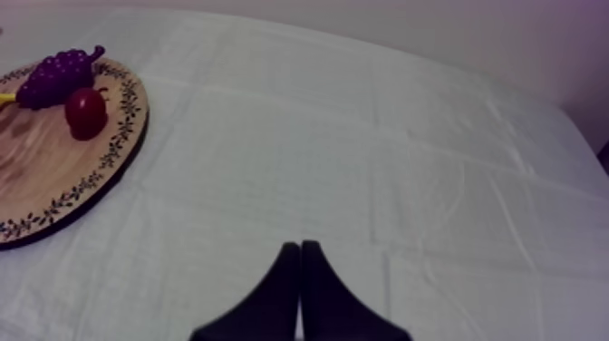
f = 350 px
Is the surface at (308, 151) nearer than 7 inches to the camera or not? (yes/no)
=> no
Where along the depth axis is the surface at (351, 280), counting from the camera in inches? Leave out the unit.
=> 11.5
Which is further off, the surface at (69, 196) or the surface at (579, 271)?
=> surface at (579, 271)
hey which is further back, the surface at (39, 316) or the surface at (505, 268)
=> surface at (505, 268)
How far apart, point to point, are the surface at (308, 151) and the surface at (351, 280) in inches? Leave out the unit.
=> 6.0
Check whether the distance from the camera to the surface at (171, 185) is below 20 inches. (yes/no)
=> yes
